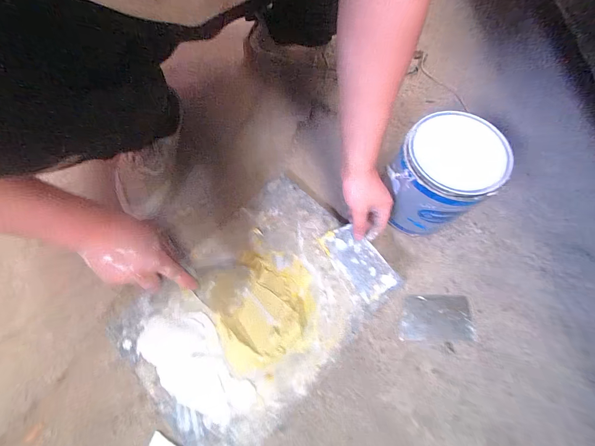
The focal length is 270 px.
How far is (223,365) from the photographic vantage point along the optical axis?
0.439 metres

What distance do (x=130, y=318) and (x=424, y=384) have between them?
0.518 m

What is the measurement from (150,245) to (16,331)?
35.0 cm

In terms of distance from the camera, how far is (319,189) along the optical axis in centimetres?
56.2

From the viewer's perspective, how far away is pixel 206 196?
54.0 centimetres

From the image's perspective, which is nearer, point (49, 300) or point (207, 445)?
point (207, 445)

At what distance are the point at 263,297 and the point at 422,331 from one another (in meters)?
0.287

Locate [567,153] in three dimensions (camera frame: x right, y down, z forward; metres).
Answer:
(0.585, -0.150, 0.575)

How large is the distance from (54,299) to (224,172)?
0.383 metres

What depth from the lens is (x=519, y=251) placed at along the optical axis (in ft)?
1.672

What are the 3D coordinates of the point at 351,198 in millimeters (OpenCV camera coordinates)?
(86, -40, 429)

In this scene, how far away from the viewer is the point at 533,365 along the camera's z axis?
17.70 inches

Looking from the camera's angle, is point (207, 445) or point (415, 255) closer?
point (207, 445)

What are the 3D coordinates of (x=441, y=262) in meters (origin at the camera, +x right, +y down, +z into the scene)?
(0.277, 0.076, 0.510)

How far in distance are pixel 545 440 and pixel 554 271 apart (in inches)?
10.90

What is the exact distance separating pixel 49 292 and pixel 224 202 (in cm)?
35.1

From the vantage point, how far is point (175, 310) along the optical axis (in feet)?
1.556

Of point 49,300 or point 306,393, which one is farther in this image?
point 49,300

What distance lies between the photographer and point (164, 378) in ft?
1.440

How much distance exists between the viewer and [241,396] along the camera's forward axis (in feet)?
1.396

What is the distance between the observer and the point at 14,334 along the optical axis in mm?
459
